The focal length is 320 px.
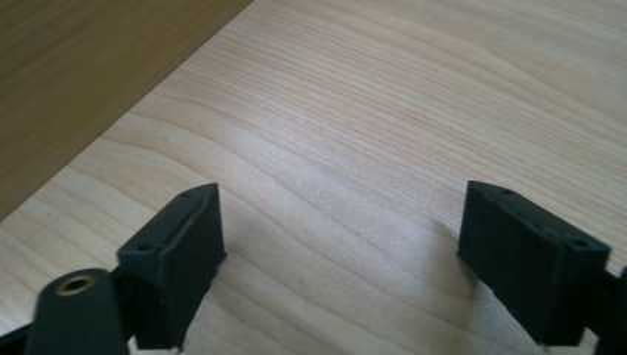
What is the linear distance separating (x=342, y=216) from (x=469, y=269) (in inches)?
1.69

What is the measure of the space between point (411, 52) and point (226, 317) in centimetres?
13.3

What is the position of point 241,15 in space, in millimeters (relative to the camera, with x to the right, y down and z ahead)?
(-36, -82, 163)

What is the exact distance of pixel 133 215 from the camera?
10.9 cm

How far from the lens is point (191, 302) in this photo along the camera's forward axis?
69 mm

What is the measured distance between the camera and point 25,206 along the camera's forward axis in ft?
0.36

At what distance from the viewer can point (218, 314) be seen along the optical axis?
3.69 inches

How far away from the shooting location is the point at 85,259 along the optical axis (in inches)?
4.02

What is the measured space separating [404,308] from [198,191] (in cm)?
6.7

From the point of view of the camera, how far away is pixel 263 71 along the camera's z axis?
0.468 feet

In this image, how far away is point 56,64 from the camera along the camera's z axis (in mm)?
101

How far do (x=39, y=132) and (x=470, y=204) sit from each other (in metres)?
0.14

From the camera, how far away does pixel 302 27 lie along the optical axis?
0.16 metres

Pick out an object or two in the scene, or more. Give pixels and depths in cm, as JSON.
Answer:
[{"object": "box", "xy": [89, 82], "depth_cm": 11.3}]

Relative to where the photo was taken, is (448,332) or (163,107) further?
(163,107)

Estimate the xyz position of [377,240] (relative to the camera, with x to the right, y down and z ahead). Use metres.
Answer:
(0.021, 0.021, 0.105)

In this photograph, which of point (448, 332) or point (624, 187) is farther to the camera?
point (624, 187)
